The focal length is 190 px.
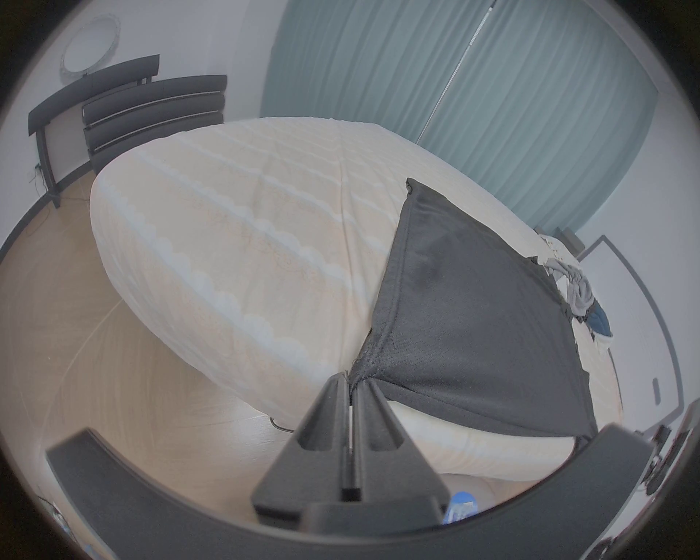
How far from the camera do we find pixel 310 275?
0.152m

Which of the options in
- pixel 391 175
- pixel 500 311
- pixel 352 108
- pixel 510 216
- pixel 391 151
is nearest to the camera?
pixel 500 311

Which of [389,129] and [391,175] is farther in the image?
[389,129]

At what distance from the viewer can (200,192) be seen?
161 mm

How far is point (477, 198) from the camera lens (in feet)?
2.025

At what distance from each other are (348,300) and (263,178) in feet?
0.631

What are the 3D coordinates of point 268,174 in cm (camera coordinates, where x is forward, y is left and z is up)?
(22.2, 10.8, 14.1)

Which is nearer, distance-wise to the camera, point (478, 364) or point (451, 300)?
point (478, 364)

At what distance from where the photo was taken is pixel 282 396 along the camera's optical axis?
0.121 meters

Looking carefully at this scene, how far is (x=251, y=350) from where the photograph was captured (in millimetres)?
114

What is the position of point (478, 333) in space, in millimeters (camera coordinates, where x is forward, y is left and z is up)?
(177, -141, -58)

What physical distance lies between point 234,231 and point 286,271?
0.063 metres

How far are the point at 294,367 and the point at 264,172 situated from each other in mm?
244

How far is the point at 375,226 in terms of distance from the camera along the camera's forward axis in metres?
0.227

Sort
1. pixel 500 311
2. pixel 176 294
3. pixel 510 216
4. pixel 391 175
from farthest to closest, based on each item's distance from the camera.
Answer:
pixel 510 216 → pixel 391 175 → pixel 500 311 → pixel 176 294

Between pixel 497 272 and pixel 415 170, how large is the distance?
383mm

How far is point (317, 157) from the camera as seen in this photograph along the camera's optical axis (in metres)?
0.312

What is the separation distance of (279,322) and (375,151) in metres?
0.547

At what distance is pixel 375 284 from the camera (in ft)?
0.556

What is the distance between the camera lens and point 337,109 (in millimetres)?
1325

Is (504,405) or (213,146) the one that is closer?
(504,405)

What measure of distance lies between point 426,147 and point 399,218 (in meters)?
1.518

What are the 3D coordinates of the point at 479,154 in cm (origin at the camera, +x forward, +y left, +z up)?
(111.5, -101.6, 97.8)
